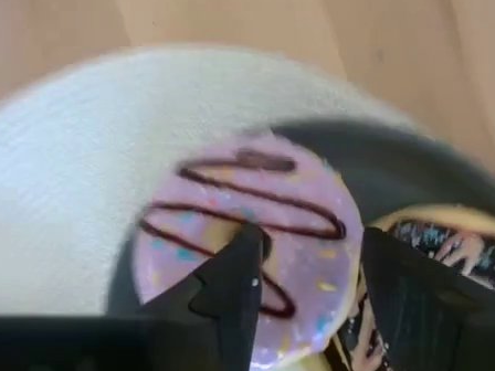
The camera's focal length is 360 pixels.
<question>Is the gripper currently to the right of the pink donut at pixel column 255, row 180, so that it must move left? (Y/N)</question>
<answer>Y</answer>
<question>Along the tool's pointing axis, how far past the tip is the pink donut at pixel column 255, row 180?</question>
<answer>8 mm</answer>
